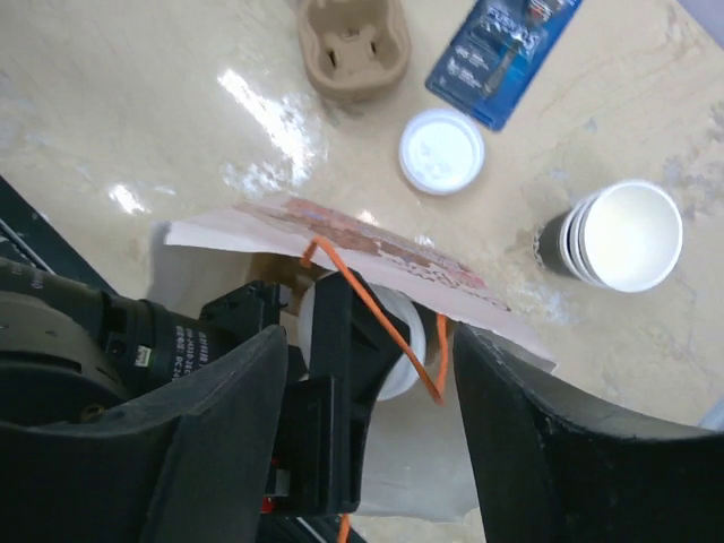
Camera view: the white lid near column 441, row 146 left or right of the gripper?
right
Determine the axial distance between the fingertips and the white lid near column 441, row 146. I need it in centimeters. Round it.
34
